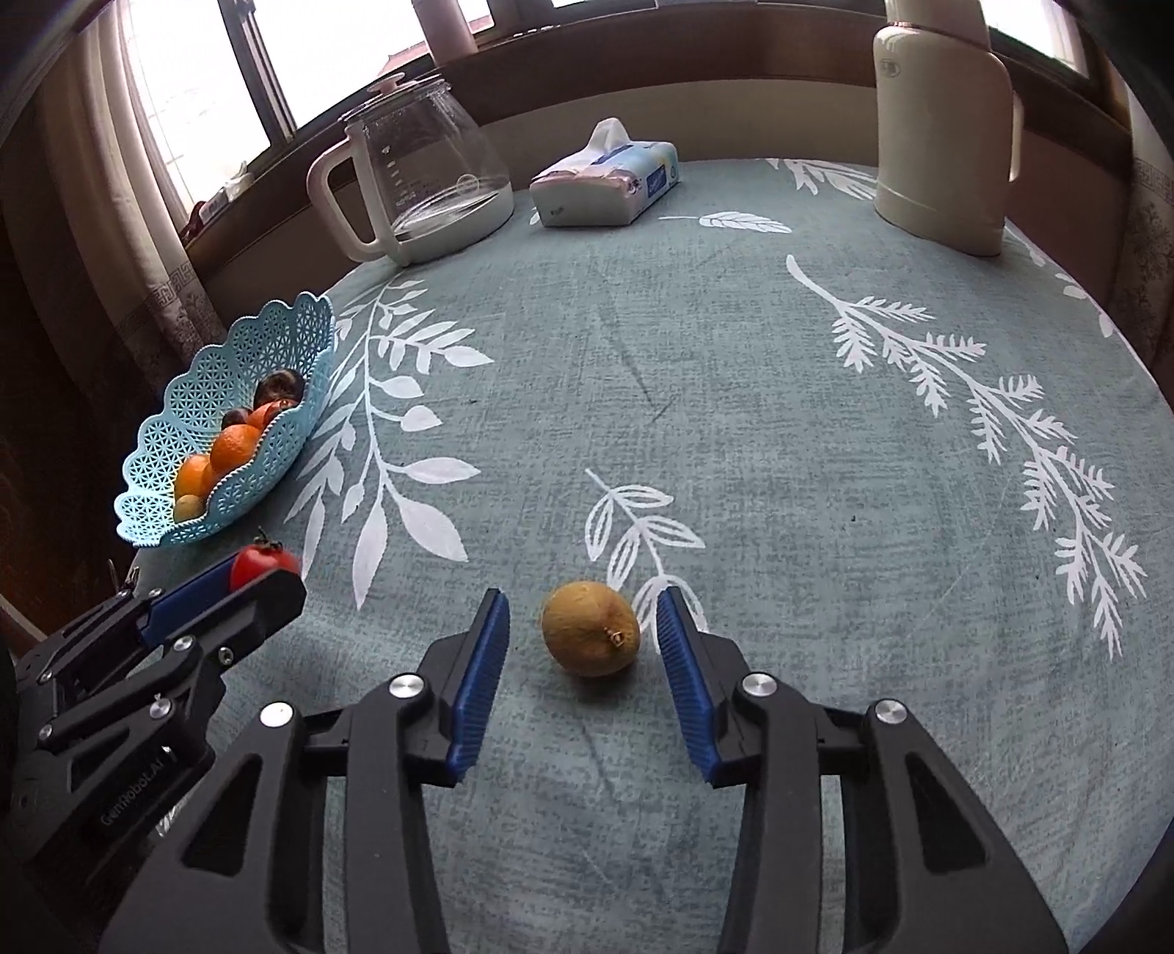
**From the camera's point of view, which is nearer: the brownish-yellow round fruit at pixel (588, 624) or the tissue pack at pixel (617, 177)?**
the brownish-yellow round fruit

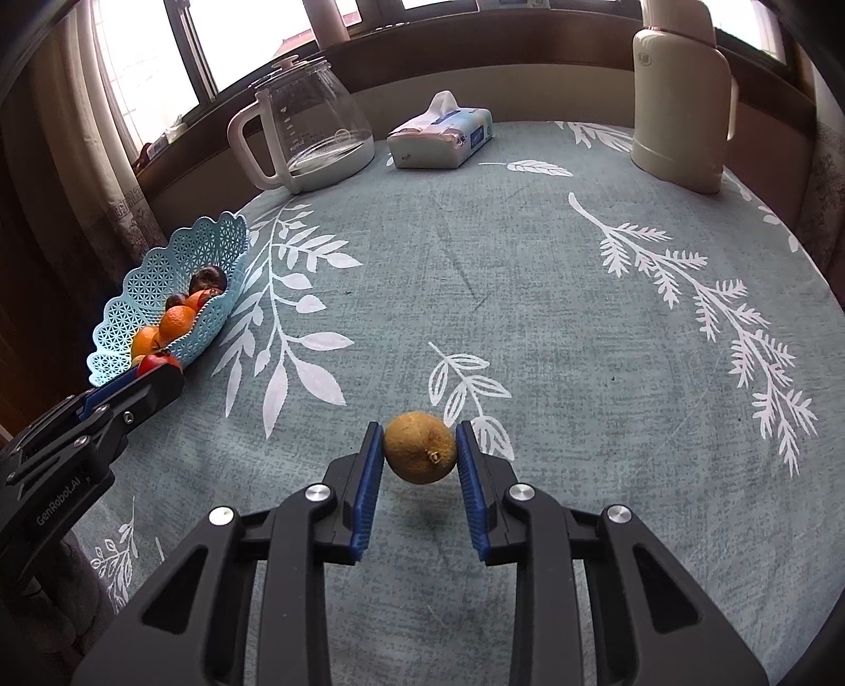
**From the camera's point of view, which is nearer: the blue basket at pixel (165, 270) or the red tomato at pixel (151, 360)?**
the red tomato

